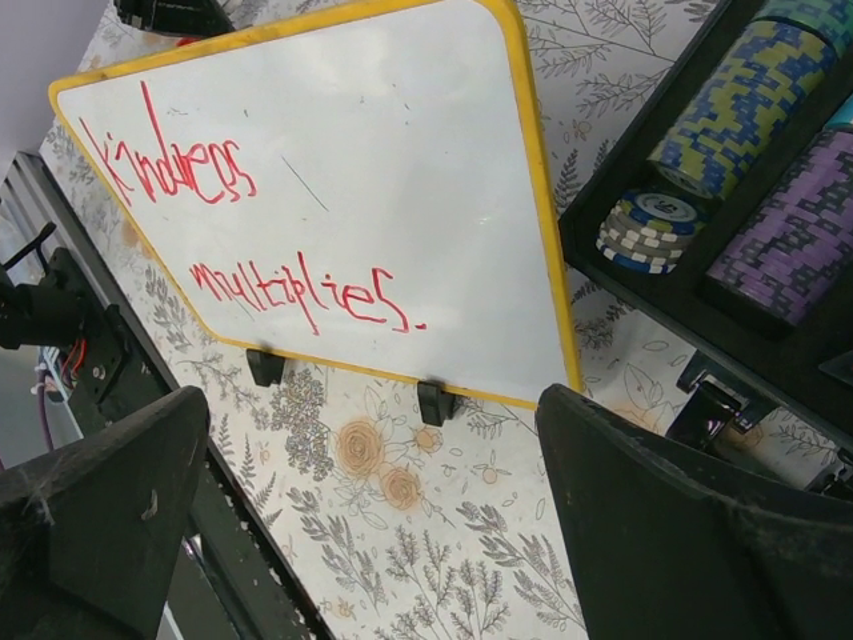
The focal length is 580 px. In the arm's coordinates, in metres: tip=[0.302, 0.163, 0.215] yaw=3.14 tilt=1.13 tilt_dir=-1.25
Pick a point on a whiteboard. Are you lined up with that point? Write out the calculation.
Whiteboard: at (312, 147)
Where the gripper would land if it went straight down: (588, 406)
Offset right in the image ≈ -0.076 m
Offset up in the image ≈ 0.116 m
Image right, in the arm's axes = (cos(yaw), sin(yaw)) = (cos(3.14), sin(3.14)) = (-1.000, 0.002)
Image up, in the arm's axes = (-sin(yaw), cos(yaw)) = (-0.002, -1.000)
Move = offset right * image right + offset up * image up = -0.076 * (-1.000, 0.002) + 0.116 * (-0.002, -1.000) = (0.076, -0.116) m
Goal = tip + move = (0.302, 0.163) + (0.076, -0.116) = (0.378, 0.047) m
Length of the move = sqrt(0.076^2 + (-0.116)^2) = 0.139 m
Lined up (within 0.02 m)? 0.139 >= 0.02, so no
